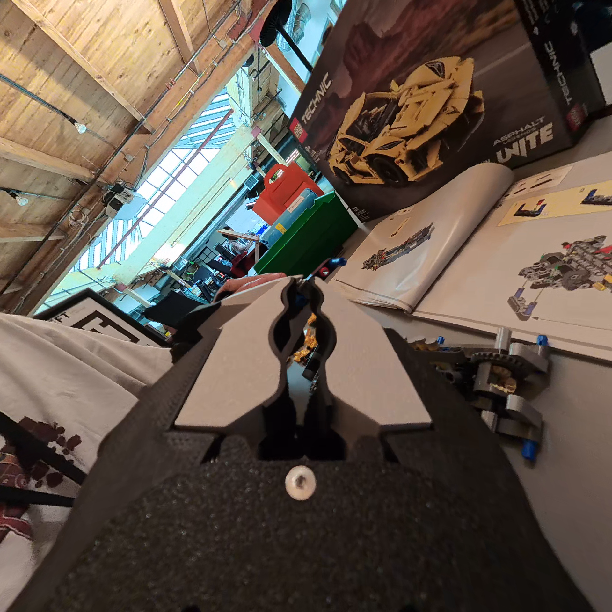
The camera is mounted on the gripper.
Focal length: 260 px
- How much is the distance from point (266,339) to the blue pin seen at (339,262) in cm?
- 7.8 centimeters
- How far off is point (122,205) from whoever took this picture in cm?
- 413.9 centimeters
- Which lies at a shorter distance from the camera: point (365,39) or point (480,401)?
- Point (480,401)
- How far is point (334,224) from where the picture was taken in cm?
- 60.0 centimeters
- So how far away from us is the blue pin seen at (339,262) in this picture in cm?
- 15.1 centimeters
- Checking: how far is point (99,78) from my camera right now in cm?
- 287.8 centimeters
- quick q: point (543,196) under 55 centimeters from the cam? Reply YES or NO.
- YES
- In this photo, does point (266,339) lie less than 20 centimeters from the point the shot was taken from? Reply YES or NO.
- YES
